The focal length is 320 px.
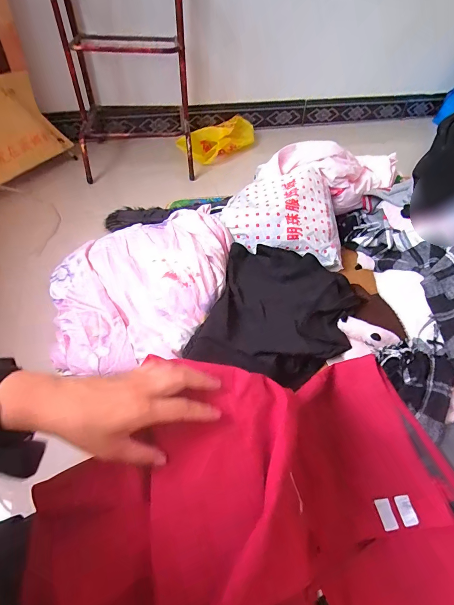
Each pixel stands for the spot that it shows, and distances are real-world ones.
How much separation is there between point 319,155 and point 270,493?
2.966 ft

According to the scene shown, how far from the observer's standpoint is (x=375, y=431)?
539 millimetres

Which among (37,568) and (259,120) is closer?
(37,568)

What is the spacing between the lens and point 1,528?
38.1 centimetres

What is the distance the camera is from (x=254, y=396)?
0.36 meters

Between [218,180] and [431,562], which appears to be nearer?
[431,562]

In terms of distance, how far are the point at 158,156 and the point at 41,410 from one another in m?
1.19

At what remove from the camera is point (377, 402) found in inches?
21.74

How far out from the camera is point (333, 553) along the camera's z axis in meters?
0.43

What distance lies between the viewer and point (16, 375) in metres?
0.29

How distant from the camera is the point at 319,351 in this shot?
0.65 metres

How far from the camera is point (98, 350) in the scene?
0.60 m

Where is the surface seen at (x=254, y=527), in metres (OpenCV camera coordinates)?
(0.025, 0.209, 0.295)

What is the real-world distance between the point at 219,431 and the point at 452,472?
1.389 feet

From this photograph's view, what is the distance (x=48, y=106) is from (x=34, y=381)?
1898 millimetres

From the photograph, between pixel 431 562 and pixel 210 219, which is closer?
pixel 431 562

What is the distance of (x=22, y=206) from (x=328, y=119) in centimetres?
137.8

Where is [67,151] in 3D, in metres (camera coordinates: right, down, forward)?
(-0.590, -0.561, 1.174)

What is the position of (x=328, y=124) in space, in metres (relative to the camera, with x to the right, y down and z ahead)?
(0.488, -0.860, 1.530)

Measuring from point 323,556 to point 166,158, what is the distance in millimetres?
1297

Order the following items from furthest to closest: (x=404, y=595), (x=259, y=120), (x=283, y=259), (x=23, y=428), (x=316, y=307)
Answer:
1. (x=259, y=120)
2. (x=283, y=259)
3. (x=316, y=307)
4. (x=404, y=595)
5. (x=23, y=428)

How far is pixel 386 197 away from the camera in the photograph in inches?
34.59

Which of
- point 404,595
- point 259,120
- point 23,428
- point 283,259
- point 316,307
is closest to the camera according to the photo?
point 23,428
